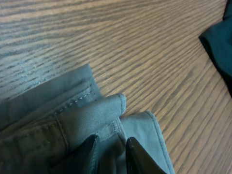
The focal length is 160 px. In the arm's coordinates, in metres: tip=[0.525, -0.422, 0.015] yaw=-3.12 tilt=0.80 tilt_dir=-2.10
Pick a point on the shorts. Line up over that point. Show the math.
Shorts: pixel (31, 130)
Spot straight below the gripper: (103, 140)
Offset right in the image ≈ -0.044 m
Offset up in the image ≈ 0.007 m
Image right, in the arm's axes = (cos(yaw), sin(yaw)) = (cos(-3.12), sin(-3.12)) = (-1.000, -0.022)
Image up, in the arm's axes = (-sin(yaw), cos(yaw)) = (0.022, -1.000)
Move = offset right * image right + offset up * image up = -0.044 * (-1.000, -0.022) + 0.007 * (0.022, -1.000) = (0.044, -0.006) m
New position = tip + move = (0.525, -0.422) + (0.044, -0.006) = (0.569, -0.428) m
Distance to move = sqrt(0.044^2 + (-0.006)^2) = 0.044 m
Lined up before moving (within 0.02 m)? 0.044 >= 0.02, so no
